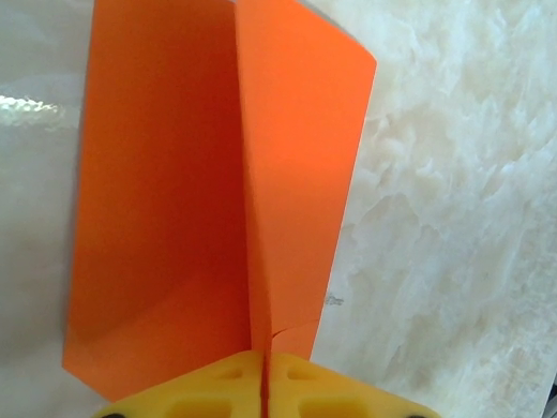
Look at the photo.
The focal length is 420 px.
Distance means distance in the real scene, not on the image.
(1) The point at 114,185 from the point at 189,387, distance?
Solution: 0.050 metres
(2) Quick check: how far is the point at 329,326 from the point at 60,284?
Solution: 0.107 metres
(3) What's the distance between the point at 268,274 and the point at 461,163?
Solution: 0.125 metres
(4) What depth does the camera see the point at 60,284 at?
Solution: 0.095 metres
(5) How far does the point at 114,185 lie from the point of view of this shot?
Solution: 0.097 metres
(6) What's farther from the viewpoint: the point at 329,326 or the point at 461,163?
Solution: the point at 461,163
